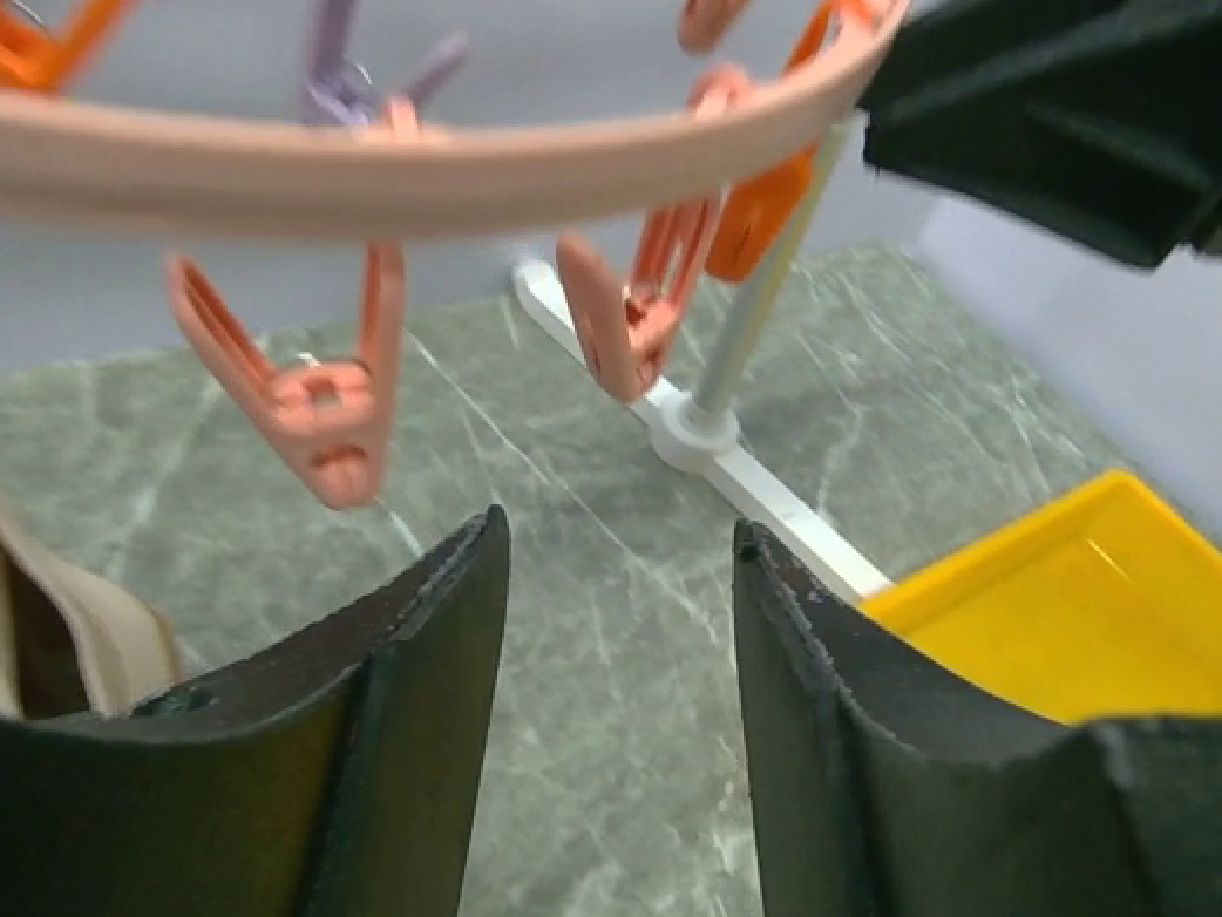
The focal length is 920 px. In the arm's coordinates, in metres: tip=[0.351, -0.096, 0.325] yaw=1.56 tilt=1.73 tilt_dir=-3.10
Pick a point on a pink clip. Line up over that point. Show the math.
Pink clip: pixel (683, 238)
Where the gripper would land: below the image
Offset right in the image ≈ 0.004 m
Offset up in the image ≈ 0.063 m
Image right, in the arm's axes = (cos(yaw), sin(yaw)) = (cos(1.56), sin(1.56)) = (0.011, 1.000)
Image up, in the arm's axes = (-sin(yaw), cos(yaw)) = (-1.000, 0.011)
Move = offset right × image right + offset up × image up = 0.004 × (0.011, 1.000) + 0.063 × (-1.000, 0.011) = (-0.063, 0.005) m
New position = tip + move = (0.351, -0.096) + (-0.063, 0.005) = (0.288, -0.091) m
Length of the move = √((-0.063)² + 0.005²) = 0.063 m
Lined up before the move (within 0.02 m)? 0.063 ≥ 0.02, so no
